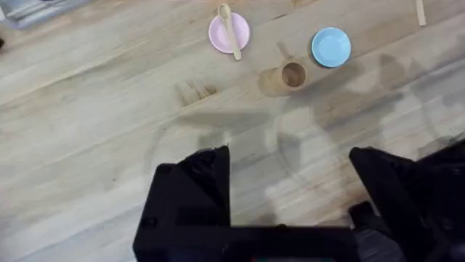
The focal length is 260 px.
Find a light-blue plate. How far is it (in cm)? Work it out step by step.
Position in the image: (331, 46)
Edge pixels: (311, 47), (351, 47)
Apparent size = 351 - 311 = 40 px
True size ≈ 8.0 cm
Depth = focal length · true size / apparent size = 260 · 8.0 / 40 = 52.0 cm
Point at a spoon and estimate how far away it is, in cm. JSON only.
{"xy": [225, 15], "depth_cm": 50.7}
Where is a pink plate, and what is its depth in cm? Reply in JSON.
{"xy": [216, 30], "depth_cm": 51.3}
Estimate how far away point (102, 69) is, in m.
0.503
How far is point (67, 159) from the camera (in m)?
0.497
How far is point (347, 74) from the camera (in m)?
0.535
